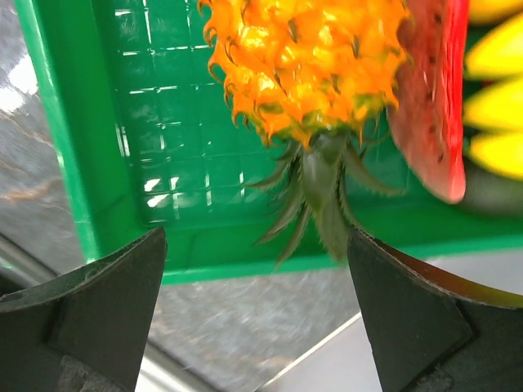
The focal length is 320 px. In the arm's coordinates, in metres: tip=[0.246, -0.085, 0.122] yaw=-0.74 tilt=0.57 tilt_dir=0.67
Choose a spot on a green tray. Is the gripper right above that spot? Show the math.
Green tray: at (151, 151)
Where the gripper would land: (242, 182)
Offset right in the image ~ -0.068 m
Offset up in the image ~ 0.026 m
Image right, in the arm's axes = (cos(yaw), sin(yaw)) = (cos(-0.74), sin(-0.74)) = (0.738, -0.674)
Image up, in the arm's axes = (-sin(yaw), cos(yaw)) = (0.674, 0.738)
Move = offset right * image right + offset up * image up = -0.068 * (0.738, -0.674) + 0.026 * (0.674, 0.738) = (-0.033, 0.065) m
New position = tip + move = (0.246, -0.085) + (-0.033, 0.065) = (0.213, -0.020) m
Distance to move = sqrt((-0.033)**2 + 0.065**2) = 0.073 m
Lined up (within 0.02 m)? 0.073 >= 0.02, so no
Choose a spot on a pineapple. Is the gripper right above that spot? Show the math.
Pineapple: at (309, 65)
Where the gripper would land: (242, 182)
Offset right in the image ~ 0.025 m
Offset up in the image ~ 0.077 m
Image right, in the arm's axes = (cos(yaw), sin(yaw)) = (cos(-0.74), sin(-0.74)) = (0.738, -0.674)
Image up, in the arm's axes = (-sin(yaw), cos(yaw)) = (0.674, 0.738)
Move = offset right * image right + offset up * image up = 0.025 * (0.738, -0.674) + 0.077 * (0.674, 0.738) = (0.070, 0.040) m
New position = tip + move = (0.246, -0.085) + (0.070, 0.040) = (0.316, -0.045) m
Distance to move = sqrt(0.070**2 + 0.040**2) = 0.081 m
Lined up (within 0.02 m)? 0.081 >= 0.02, so no
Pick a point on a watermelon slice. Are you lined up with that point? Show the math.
Watermelon slice: at (426, 124)
Where the gripper would land: (242, 182)
Offset right in the image ~ 0.115 m
Offset up in the image ~ 0.048 m
Image right, in the arm's axes = (cos(yaw), sin(yaw)) = (cos(-0.74), sin(-0.74)) = (0.738, -0.674)
Image up, in the arm's axes = (-sin(yaw), cos(yaw)) = (0.674, 0.738)
Move = offset right * image right + offset up * image up = 0.115 * (0.738, -0.674) + 0.048 * (0.674, 0.738) = (0.117, -0.042) m
New position = tip + move = (0.246, -0.085) + (0.117, -0.042) = (0.363, -0.127) m
Distance to move = sqrt(0.117**2 + (-0.042)**2) = 0.124 m
Lined up (within 0.02 m)? 0.124 >= 0.02, so no
